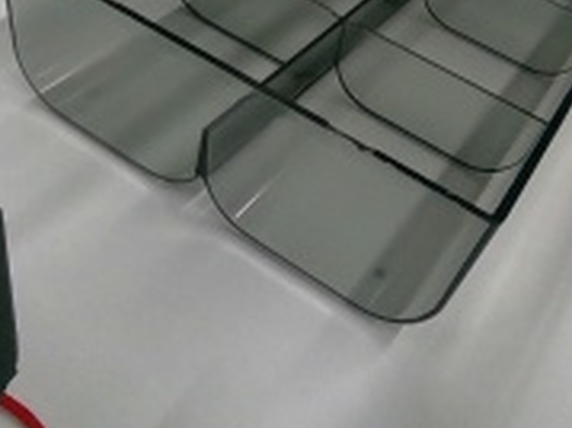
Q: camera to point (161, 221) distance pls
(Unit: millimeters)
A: 167
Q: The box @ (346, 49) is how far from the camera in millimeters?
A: 194
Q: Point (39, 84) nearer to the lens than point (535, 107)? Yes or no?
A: Yes
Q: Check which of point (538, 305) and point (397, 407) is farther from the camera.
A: point (538, 305)
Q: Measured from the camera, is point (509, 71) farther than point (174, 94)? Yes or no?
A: Yes
